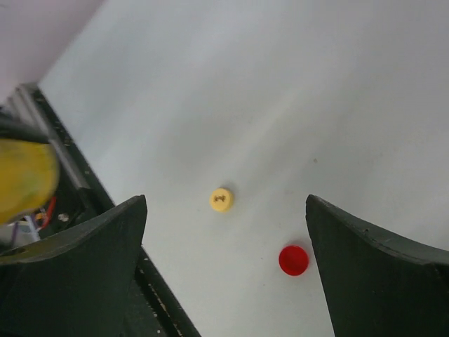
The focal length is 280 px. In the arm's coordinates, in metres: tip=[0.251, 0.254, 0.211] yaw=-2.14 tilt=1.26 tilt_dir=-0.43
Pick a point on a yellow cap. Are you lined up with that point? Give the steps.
Yellow cap: at (222, 198)
Going straight down, the gripper lands at: (291, 237)
Offset right in the picture ~ -0.083 m
Offset up in the picture ~ 0.052 m
Picture right, in the arm's axes = (cos(yaw), sin(yaw)) = (cos(-2.14), sin(-2.14)) = (-0.539, -0.842)
Picture up, in the arm's axes = (-sin(yaw), cos(yaw)) = (0.842, -0.539)
Move = offset right * picture right + offset up * picture up = -0.083 * (-0.539, -0.842) + 0.052 * (0.842, -0.539) = (0.089, 0.042) m
Goal = tip + move = (0.251, 0.254) + (0.089, 0.042) = (0.340, 0.296) m
Length of the move = sqrt(0.089**2 + 0.042**2) = 0.098 m
Lined up (within 0.02 m)? 0.098 >= 0.02, so no
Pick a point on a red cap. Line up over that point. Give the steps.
Red cap: at (293, 259)
Going straight down, the gripper lands at: (291, 237)
Offset right in the picture ~ 0.002 m
Offset up in the picture ~ -0.025 m
Picture right, in the arm's axes = (cos(yaw), sin(yaw)) = (cos(-2.14), sin(-2.14)) = (-0.539, -0.842)
Picture up, in the arm's axes = (-sin(yaw), cos(yaw)) = (0.842, -0.539)
Move = offset right * picture right + offset up * picture up = 0.002 * (-0.539, -0.842) + (-0.025) * (0.842, -0.539) = (-0.022, 0.012) m
Goal = tip + move = (0.251, 0.254) + (-0.022, 0.012) = (0.229, 0.266) m
Length of the move = sqrt((-0.022)**2 + 0.012**2) = 0.025 m
Lined up before the move (within 0.02 m)? 0.025 >= 0.02, so no
